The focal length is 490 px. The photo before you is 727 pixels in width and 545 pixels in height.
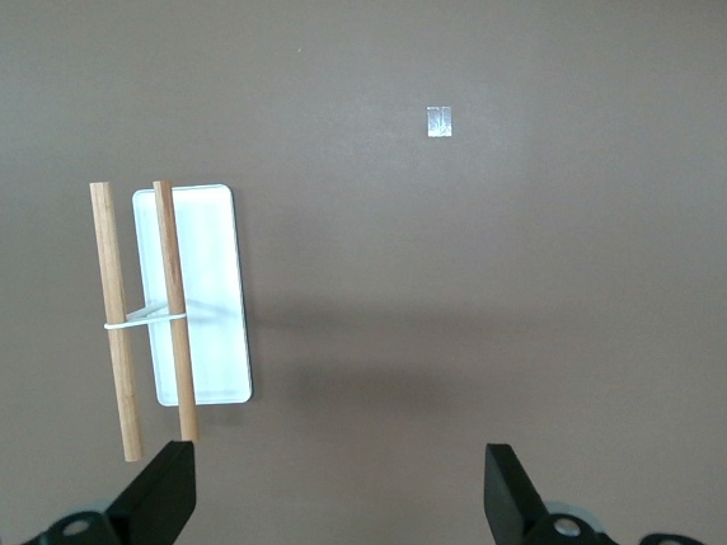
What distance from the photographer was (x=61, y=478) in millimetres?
582

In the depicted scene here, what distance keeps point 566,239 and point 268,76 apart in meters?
0.359

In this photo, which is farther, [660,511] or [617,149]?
[660,511]

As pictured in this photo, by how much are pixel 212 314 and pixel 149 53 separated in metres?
0.286

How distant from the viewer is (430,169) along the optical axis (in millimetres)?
518

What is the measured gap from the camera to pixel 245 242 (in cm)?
53.8

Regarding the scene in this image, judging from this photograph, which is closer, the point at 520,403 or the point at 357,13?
the point at 357,13

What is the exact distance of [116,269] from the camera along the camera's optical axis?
1.361 ft

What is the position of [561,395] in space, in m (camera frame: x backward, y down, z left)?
(-0.539, 0.136, -0.218)

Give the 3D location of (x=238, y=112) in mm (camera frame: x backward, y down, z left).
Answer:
(-522, -170, 133)

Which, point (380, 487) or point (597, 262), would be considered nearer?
point (597, 262)

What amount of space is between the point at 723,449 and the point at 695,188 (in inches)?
11.43

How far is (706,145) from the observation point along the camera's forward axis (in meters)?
0.500

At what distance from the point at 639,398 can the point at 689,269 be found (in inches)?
5.88

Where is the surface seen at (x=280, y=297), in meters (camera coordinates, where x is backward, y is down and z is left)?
(-0.543, 0.028, 0.091)

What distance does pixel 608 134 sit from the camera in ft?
1.655

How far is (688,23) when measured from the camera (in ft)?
1.600

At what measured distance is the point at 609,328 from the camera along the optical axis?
1.731ft

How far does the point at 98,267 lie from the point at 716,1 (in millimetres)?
706

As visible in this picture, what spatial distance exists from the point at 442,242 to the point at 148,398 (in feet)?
1.235

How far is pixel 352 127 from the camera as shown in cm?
51.8

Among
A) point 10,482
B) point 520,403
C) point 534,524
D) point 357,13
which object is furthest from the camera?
point 10,482

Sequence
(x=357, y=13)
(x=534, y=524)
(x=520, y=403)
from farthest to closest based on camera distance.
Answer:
(x=520, y=403) → (x=357, y=13) → (x=534, y=524)
